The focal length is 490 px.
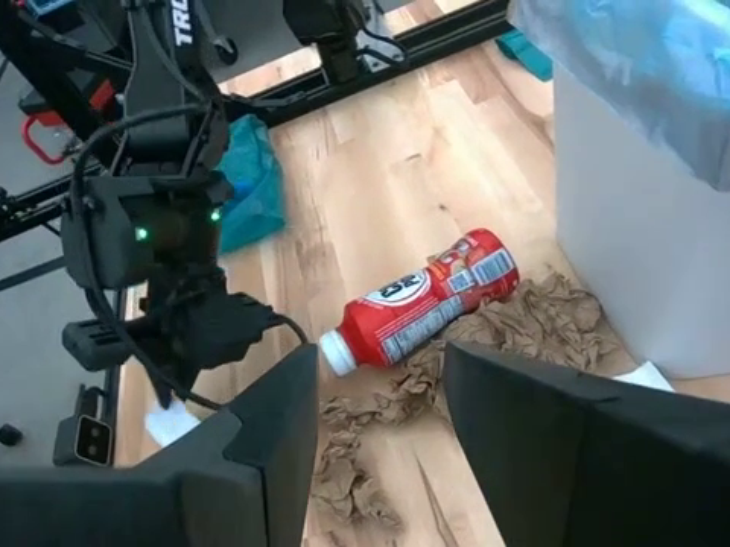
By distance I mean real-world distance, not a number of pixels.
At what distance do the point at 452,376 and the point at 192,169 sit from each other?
0.982 feet

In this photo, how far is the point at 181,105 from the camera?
34.2cm

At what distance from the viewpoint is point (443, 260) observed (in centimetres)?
43.4

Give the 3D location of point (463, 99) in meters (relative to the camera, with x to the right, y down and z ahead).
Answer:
(0.125, -0.223, 0.639)

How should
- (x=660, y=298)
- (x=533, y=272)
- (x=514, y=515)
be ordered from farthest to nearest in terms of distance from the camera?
1. (x=533, y=272)
2. (x=660, y=298)
3. (x=514, y=515)

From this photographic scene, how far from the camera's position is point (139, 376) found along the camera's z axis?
51.9 centimetres

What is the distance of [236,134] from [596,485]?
0.66 meters

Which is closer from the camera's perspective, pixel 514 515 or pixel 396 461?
pixel 514 515

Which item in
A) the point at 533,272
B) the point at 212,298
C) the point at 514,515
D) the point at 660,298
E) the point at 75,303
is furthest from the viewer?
the point at 75,303

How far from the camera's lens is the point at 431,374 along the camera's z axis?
416mm

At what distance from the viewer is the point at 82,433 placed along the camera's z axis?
17.23 inches

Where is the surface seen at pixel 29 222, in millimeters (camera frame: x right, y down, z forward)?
(-530, -81, 741)

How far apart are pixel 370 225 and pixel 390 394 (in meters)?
0.21

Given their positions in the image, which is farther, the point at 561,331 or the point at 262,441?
the point at 561,331

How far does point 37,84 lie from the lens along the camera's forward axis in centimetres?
58.8

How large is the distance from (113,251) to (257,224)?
0.28m

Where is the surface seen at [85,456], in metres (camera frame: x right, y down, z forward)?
(-0.255, 0.168, 0.431)

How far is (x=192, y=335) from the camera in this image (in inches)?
14.63

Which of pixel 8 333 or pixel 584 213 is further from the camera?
pixel 8 333

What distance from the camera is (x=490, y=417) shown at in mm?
88

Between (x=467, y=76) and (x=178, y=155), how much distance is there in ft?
1.48

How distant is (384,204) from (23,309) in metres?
1.85

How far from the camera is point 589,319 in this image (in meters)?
0.41
